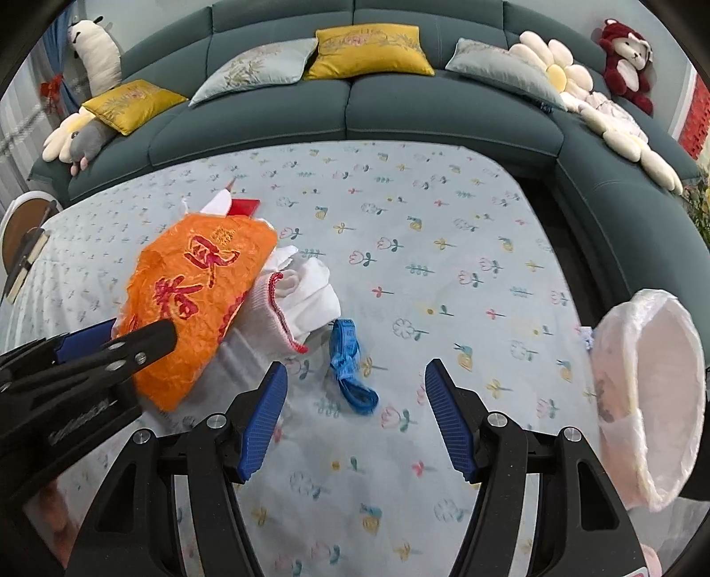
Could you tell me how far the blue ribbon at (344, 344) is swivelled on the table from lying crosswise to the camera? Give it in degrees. 73
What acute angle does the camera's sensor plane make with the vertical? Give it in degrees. 57
